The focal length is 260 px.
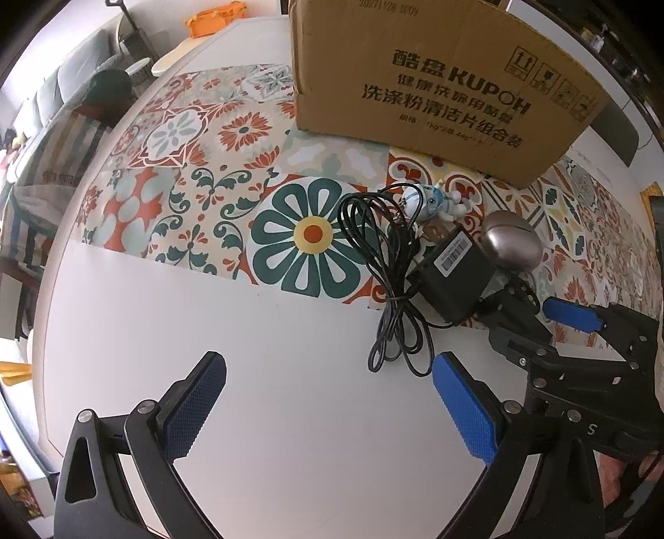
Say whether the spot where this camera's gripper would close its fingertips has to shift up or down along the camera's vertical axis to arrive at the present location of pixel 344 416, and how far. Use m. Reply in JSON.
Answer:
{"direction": "down", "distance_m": 0.050}

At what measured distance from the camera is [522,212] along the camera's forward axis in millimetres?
189

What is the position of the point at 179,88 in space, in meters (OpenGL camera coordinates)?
(-0.207, 0.267, -0.230)

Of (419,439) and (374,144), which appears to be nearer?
(419,439)

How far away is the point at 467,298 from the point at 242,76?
344 mm

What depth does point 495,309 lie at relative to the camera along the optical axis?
0.14 meters

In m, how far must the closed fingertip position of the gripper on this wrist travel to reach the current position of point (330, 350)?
0.03

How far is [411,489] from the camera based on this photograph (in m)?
0.13

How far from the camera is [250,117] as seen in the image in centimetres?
20.8

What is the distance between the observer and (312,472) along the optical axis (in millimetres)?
135

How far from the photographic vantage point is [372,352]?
14.5cm

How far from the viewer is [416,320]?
16.0 cm

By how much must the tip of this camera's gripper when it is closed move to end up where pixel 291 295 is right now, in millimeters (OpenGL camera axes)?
(-25, 26, -34)

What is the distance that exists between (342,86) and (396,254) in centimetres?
12.6

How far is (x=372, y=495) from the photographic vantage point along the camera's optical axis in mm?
130

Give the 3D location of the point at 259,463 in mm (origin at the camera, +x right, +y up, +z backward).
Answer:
(-47, -122, -135)

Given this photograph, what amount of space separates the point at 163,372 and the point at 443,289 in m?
0.20

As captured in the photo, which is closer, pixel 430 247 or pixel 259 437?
pixel 259 437

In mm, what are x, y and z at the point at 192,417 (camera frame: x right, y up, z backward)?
(-50, -49, -73)

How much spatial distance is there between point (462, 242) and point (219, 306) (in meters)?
0.17

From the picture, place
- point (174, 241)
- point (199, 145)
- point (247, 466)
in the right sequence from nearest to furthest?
point (247, 466), point (174, 241), point (199, 145)

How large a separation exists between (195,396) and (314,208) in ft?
0.48

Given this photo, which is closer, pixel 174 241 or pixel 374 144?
pixel 174 241

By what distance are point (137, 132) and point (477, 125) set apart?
0.36 meters

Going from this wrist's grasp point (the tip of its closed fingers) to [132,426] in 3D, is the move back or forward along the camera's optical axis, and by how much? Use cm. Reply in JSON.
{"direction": "back", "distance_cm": 7.8}

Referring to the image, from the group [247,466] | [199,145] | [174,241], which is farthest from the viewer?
[199,145]

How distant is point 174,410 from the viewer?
0.07 meters
